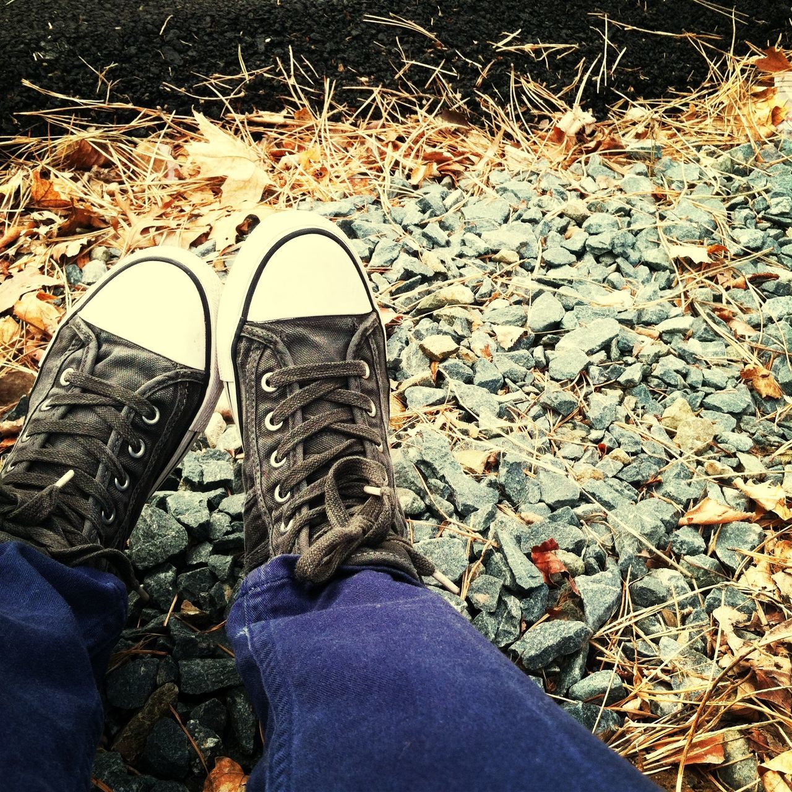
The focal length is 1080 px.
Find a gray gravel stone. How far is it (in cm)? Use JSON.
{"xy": [549, 642], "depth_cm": 58.5}
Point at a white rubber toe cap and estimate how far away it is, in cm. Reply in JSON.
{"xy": [153, 310], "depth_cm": 67.4}
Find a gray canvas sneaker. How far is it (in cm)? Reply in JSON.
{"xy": [310, 404], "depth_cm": 64.1}
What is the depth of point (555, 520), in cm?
64.3
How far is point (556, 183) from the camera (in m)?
0.847
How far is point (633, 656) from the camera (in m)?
0.600
